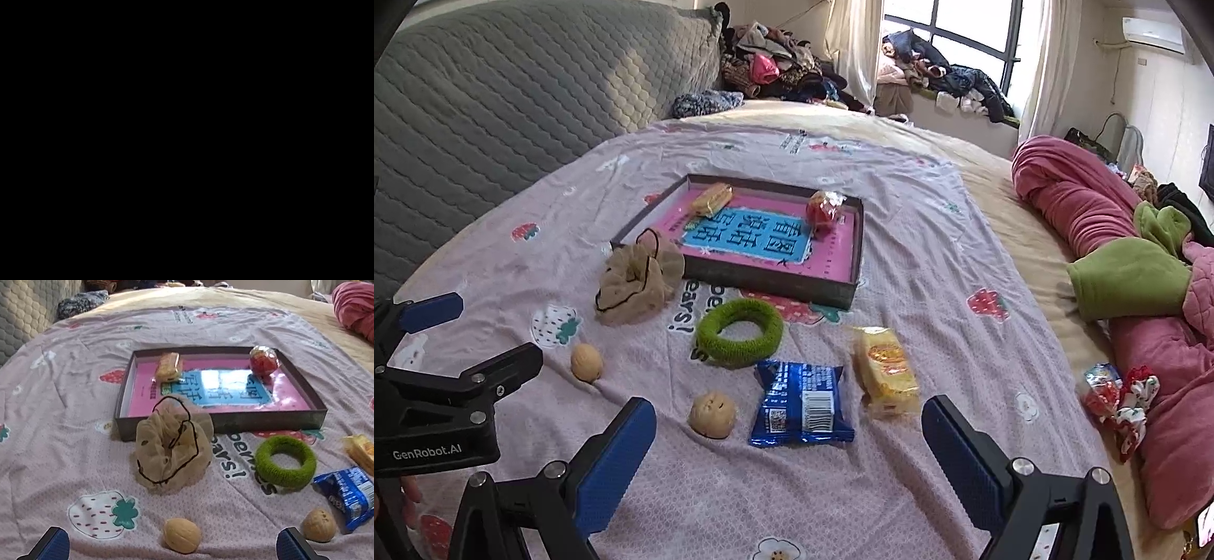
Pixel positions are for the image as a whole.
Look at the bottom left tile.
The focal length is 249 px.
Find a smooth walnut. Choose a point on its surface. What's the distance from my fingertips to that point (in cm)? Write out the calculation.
Where the fingertips would meet: at (174, 521), depth ≈ 13.1 cm
Smooth walnut: at (182, 535), depth ≈ 20.4 cm
Forward = object depth − fingertip depth = 20.4 − 13.1 = 7.3 cm
Right of the fingertips ≈ 0.6 cm
Down from the fingertips ≈ 3.2 cm
Total distance = √(forward² + right² + down²) = √(7.3² + 0.6² + 3.2²) = 8.0 cm
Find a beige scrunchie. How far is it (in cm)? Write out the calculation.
Position in the image: (173, 449)
Opposite edges: (135, 440), (212, 450)
Apparent span = √((212 − 135)² + (450 − 440)²) = 78 px
Real span ≈ 8.4 cm
Depth = focal length × real span / apparent span = 249 × 8.4 / 78 = 26.8 cm
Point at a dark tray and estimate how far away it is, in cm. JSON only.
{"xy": [219, 423], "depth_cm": 32.0}
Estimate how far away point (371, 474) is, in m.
0.24
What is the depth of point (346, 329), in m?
0.75
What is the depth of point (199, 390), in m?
0.40
